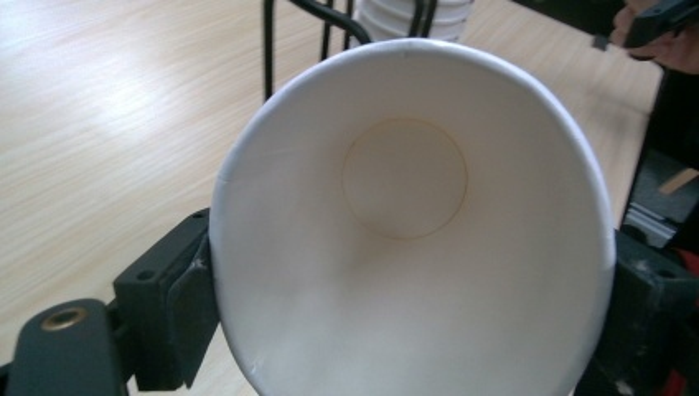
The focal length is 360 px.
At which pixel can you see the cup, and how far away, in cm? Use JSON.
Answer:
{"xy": [403, 215], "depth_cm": 11.5}

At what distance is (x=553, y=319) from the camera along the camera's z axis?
0.238 feet

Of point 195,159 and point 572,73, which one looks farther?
point 572,73

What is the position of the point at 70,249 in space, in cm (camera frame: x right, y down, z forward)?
(-16.6, 3.1, 21.1)

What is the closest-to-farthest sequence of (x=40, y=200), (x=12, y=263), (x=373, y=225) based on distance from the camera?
(x=373, y=225), (x=12, y=263), (x=40, y=200)

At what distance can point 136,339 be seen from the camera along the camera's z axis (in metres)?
0.06

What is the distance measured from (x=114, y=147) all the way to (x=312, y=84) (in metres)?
0.26

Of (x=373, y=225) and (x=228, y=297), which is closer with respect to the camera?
(x=228, y=297)

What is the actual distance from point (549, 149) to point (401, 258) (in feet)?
0.17

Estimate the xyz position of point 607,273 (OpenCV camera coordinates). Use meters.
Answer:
(0.045, 0.013, 0.062)

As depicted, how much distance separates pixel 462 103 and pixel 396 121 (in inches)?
0.96

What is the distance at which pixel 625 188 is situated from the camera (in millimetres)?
321

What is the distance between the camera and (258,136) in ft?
0.24

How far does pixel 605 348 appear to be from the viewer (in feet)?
0.21

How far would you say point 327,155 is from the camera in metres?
0.10

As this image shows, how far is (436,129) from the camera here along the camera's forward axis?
0.10 metres

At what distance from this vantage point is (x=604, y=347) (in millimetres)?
65

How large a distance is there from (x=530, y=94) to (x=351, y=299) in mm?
66
